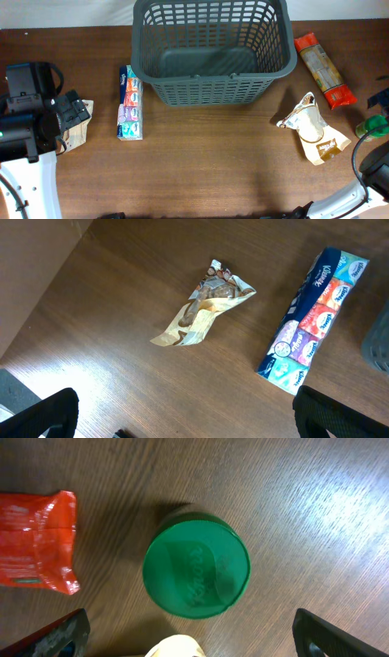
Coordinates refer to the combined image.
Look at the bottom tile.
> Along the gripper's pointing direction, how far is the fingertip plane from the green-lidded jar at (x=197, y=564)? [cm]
Roughly 3.1 cm ahead of the tips.
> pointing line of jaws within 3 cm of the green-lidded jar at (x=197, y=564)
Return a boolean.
True
